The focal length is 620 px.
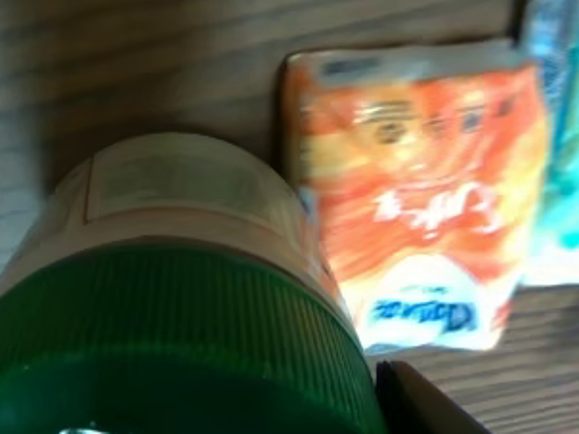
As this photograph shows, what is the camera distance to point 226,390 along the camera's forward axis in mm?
68

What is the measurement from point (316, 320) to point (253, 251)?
1.3cm

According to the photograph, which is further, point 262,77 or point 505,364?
point 505,364

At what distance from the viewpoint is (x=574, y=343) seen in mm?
228

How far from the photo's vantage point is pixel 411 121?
0.14m

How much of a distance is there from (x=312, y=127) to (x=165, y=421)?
0.08 m

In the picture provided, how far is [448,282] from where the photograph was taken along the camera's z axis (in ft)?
0.52

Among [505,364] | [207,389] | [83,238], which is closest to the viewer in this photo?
[207,389]

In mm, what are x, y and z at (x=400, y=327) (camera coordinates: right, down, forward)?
(27, 27, 165)

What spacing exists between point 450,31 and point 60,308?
0.12 meters

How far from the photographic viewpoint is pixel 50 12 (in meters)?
0.13

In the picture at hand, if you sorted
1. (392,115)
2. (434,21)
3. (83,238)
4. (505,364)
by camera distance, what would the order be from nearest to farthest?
(83,238) < (392,115) < (434,21) < (505,364)

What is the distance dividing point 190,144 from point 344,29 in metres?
0.05

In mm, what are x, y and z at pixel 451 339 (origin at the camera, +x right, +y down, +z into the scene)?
(40, 30, 169)

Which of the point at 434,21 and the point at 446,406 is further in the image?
the point at 434,21

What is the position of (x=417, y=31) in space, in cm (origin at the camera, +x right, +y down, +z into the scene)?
(3.0, -4.5, 15.5)

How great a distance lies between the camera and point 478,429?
0.262 feet

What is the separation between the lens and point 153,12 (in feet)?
0.44

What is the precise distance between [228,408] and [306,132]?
0.08 meters

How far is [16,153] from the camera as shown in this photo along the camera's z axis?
0.14m

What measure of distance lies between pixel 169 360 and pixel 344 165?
0.08 metres

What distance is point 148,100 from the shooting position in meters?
0.14
